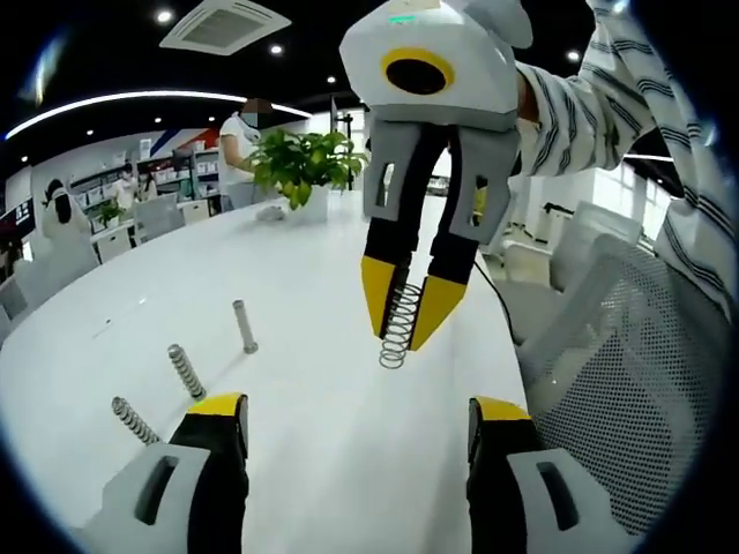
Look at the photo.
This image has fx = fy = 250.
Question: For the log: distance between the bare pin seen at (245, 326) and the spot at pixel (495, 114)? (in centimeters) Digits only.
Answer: 25.5

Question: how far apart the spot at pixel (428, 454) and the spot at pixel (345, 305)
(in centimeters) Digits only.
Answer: 21.8

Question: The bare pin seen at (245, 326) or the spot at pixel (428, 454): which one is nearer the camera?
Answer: spot at pixel (428, 454)

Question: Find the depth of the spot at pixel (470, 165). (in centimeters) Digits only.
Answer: 10.1

